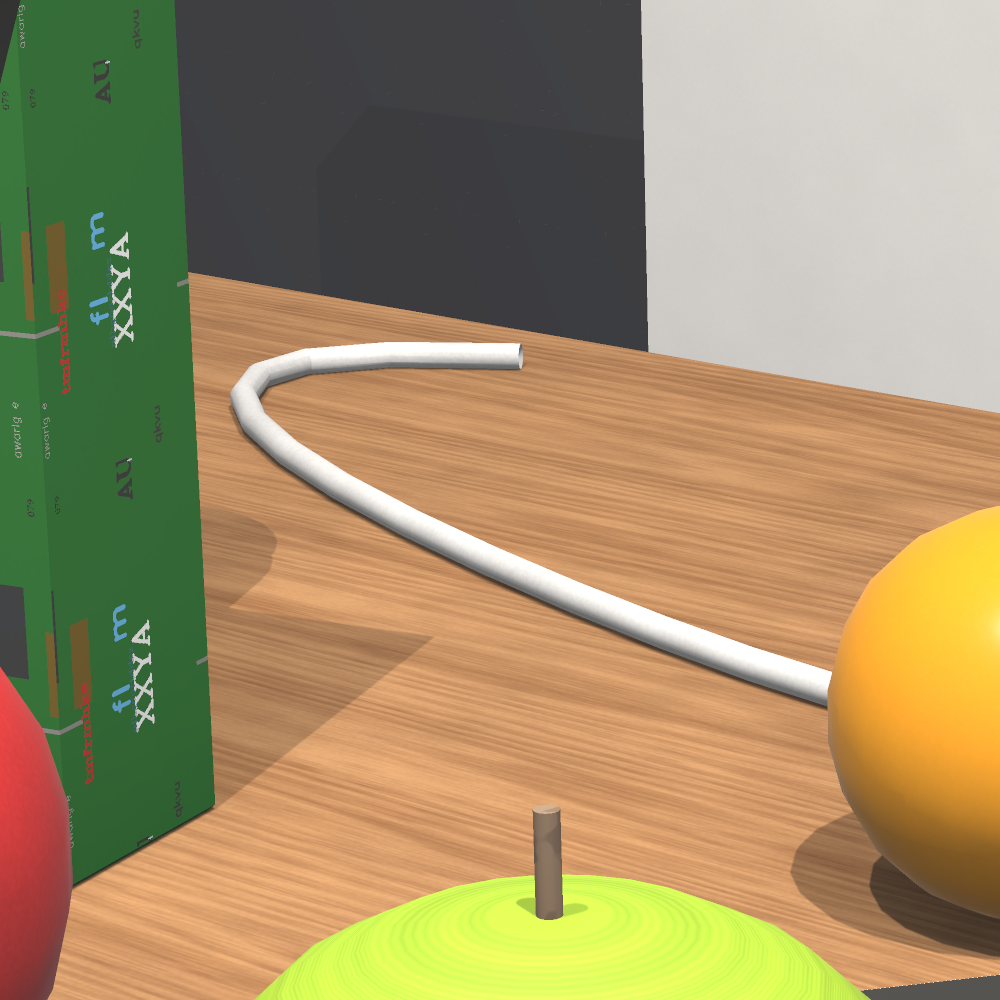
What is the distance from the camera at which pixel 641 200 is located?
6.740 feet

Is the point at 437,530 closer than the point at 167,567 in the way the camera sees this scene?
No

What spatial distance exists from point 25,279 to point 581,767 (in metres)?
0.12

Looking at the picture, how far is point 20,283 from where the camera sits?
0.57 metres

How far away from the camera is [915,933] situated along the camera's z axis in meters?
0.56

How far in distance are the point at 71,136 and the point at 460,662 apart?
5.90 inches

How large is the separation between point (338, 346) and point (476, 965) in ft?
1.73

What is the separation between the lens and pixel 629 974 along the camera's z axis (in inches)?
14.40

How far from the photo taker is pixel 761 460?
80.7cm

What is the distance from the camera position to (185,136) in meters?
2.27

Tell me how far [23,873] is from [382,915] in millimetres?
100

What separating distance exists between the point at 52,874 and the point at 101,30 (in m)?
0.14

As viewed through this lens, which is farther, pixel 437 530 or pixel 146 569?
pixel 437 530

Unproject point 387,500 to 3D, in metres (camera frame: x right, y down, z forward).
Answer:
(-0.021, 0.000, 0.766)

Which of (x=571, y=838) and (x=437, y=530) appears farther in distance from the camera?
(x=437, y=530)

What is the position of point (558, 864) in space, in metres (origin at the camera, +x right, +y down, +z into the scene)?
(0.005, 0.033, 0.374)

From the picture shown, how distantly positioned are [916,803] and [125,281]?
13.5 centimetres

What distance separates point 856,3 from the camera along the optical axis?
3.877 feet

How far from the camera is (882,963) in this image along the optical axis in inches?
21.80

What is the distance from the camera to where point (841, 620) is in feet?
2.31

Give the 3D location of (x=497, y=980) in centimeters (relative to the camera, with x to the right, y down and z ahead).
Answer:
(0.0, 4.2, 36.5)
